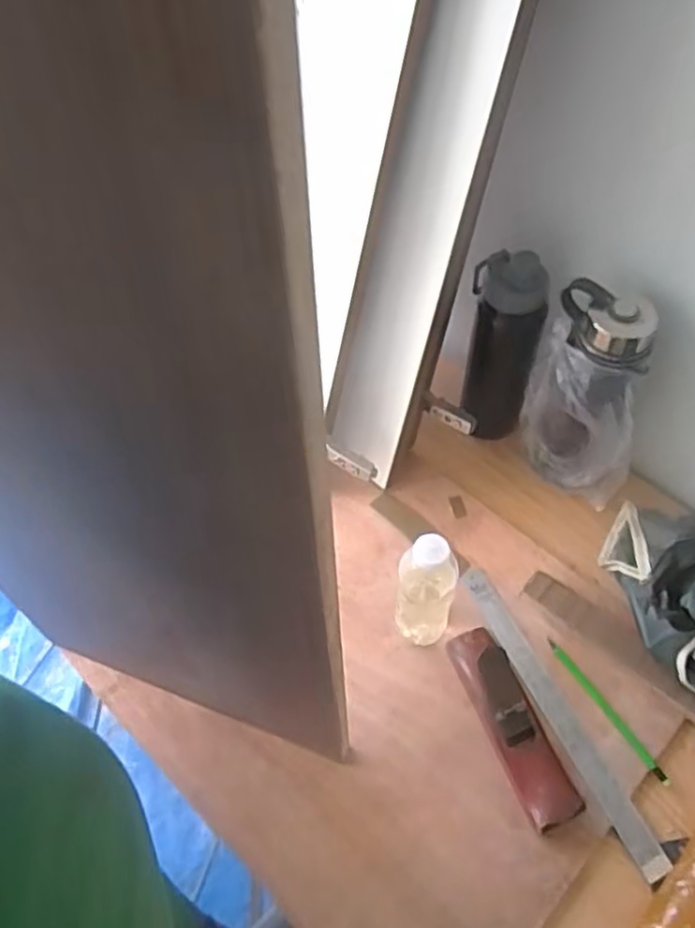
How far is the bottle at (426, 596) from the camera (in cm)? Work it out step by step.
Opposite edges: (434, 533), (418, 646)
True span parallel to the image plane ≈ 11.3 cm
Span in pixels = √((434 − 418)² + (646 − 533)²) = 114 px
Focal length ≈ 710 px
Distance from the camera = focal length × true span / span in pixels = 710 × 11.3 / 114 = 70.4 cm
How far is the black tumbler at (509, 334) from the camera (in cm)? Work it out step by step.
Opposite edges: (514, 251), (496, 439)
True span parallel to the image plane ≈ 22.0 cm
Span in pixels = √((514 − 496)² + (439 − 251)²) = 189 px
Distance from the camera = focal length × true span / span in pixels = 710 × 22.0 / 189 = 82.6 cm
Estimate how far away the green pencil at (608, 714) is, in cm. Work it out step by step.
Opposite edges: (550, 639), (667, 784)
True span parallel to the image plane ≈ 19.2 cm
Span in pixels = √((667 − 550)² + (784 − 639)²) = 186 px
Distance from the camera = focal length × true span / span in pixels = 710 × 19.2 / 186 = 73.3 cm
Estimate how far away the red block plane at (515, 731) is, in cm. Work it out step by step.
Opposite edges: (461, 634), (562, 824)
True span parallel to the image plane ≈ 21.3 cm
Span in pixels = √((562 − 461)² + (824 − 634)²) = 215 px
Distance from the camera = focal length × true span / span in pixels = 710 × 21.3 / 215 = 70.3 cm
